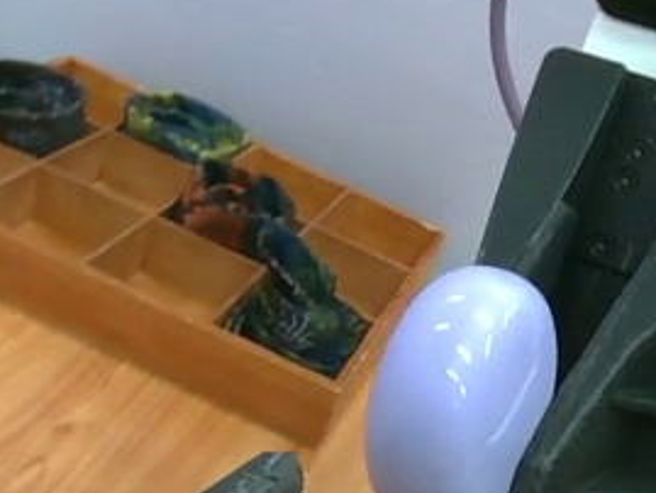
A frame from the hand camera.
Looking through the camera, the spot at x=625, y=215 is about 22.4 cm away.
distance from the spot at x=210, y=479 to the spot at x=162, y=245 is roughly 19.0 cm
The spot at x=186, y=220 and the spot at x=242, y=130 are 16.0 cm apart.
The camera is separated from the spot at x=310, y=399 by 57.3 cm.
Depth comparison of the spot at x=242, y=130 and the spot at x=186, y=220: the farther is the spot at x=242, y=130.
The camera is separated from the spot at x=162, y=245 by 67.4 cm.
